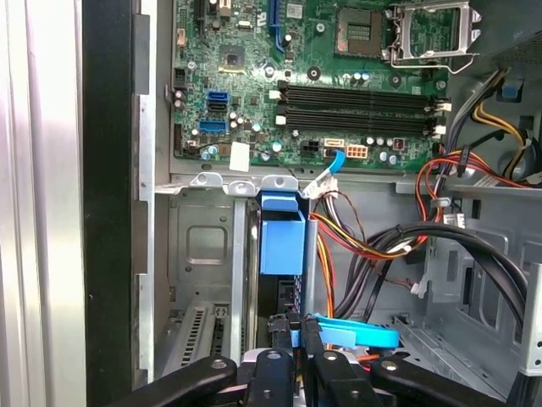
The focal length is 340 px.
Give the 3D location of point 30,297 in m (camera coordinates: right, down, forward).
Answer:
(-0.223, 0.083, 0.308)

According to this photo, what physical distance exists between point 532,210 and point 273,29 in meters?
0.241

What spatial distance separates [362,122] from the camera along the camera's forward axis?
29.9 centimetres

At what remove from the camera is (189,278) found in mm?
316

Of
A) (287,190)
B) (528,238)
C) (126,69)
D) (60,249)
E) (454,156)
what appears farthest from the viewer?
(60,249)

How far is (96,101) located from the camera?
132 mm

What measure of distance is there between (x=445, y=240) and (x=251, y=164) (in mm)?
177

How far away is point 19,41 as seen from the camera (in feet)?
0.939

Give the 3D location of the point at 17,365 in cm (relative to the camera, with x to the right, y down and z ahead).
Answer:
(-23.9, 14.8, 31.3)

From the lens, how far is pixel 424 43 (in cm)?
30.0

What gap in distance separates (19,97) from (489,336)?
432 millimetres

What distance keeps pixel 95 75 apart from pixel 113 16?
0.080 feet

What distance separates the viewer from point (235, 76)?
29.0 cm

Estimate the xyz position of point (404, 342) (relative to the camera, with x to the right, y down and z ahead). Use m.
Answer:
(0.118, 0.119, 0.294)

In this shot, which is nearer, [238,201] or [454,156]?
[238,201]

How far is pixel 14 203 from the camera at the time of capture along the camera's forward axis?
299mm

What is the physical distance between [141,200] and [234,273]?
0.183ft

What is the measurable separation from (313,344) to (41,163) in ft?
0.964

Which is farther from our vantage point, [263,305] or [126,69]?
[263,305]

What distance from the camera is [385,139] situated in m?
0.305

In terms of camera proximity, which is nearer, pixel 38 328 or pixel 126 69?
pixel 126 69

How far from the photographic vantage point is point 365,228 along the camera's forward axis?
325mm

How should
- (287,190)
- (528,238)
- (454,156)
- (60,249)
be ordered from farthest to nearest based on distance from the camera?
(60,249), (454,156), (528,238), (287,190)
